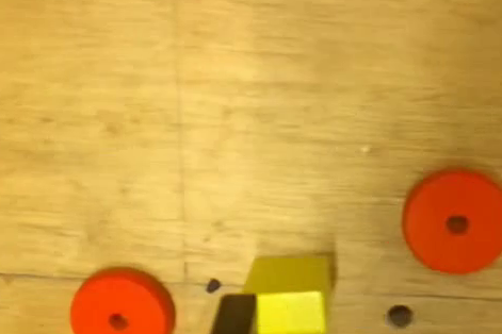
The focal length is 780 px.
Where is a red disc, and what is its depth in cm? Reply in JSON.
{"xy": [124, 304], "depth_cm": 28.4}
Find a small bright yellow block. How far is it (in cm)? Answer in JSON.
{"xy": [290, 278], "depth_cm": 26.3}
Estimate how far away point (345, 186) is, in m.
0.273
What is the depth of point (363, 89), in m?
0.262
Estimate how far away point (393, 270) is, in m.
0.281
